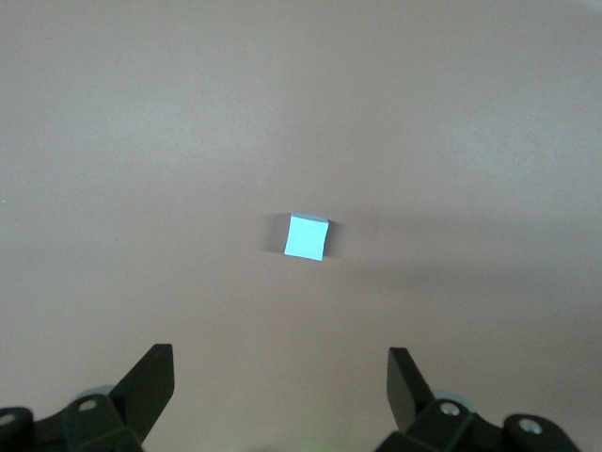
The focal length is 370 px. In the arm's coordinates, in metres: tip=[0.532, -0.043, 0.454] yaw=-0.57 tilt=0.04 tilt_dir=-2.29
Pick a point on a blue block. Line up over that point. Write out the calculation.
Blue block: at (307, 236)
Spot straight below the gripper: (299, 237)
Offset right in the image: about 0.012 m
Offset up in the image: about 0.001 m
Image right, in the arm's axes = (cos(yaw), sin(yaw)) = (cos(-0.57), sin(-0.57)) = (0.842, -0.540)
Image up, in the arm's axes = (-sin(yaw), cos(yaw)) = (0.540, 0.842)
Move = offset right * image right + offset up * image up = 0.012 * (0.842, -0.540) + 0.001 * (0.540, 0.842) = (0.011, -0.006) m
New position = tip + move = (0.532, -0.043) + (0.011, -0.006) = (0.543, -0.049) m
Distance to move = sqrt(0.011^2 + (-0.006)^2) = 0.013 m
Already lined up (within 0.02 m)? 0.013 < 0.02, so yes
